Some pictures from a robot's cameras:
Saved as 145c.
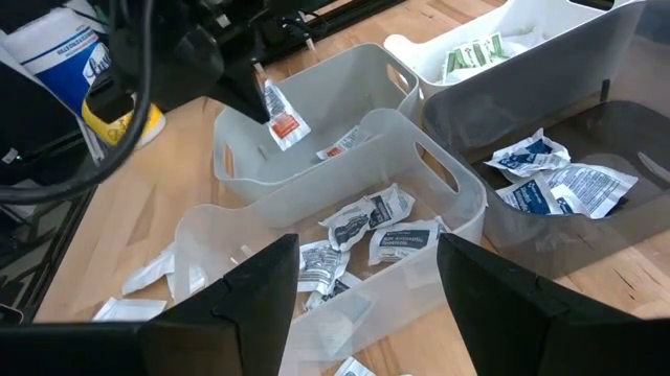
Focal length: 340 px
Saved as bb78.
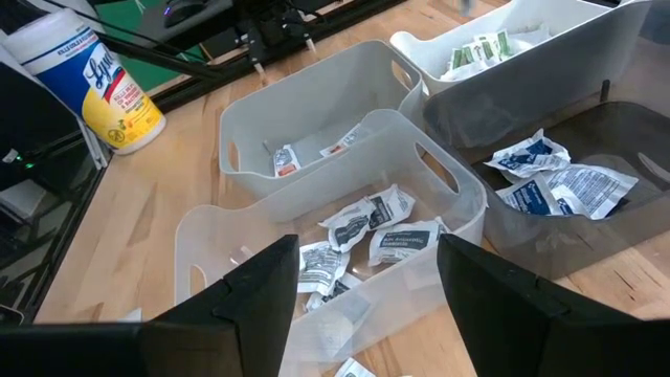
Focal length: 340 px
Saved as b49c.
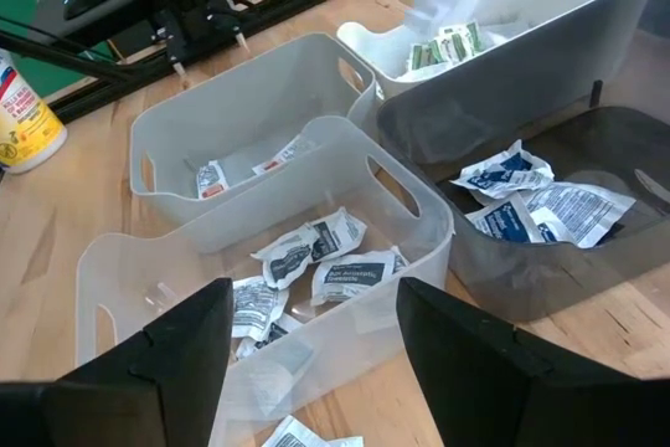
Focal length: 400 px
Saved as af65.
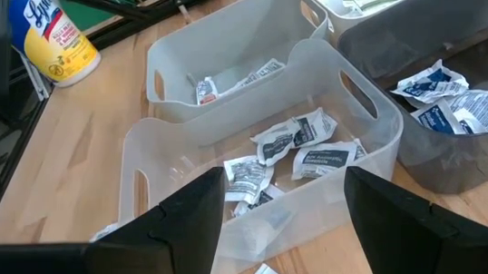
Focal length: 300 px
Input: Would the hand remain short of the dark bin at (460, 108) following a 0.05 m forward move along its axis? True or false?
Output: True
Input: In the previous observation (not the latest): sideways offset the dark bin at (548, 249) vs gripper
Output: 0.093 m right
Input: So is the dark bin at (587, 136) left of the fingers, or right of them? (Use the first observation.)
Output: Right
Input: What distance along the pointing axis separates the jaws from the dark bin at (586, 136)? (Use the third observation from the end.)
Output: 0.187 m
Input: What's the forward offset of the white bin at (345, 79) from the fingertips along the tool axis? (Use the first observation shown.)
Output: 0.318 m
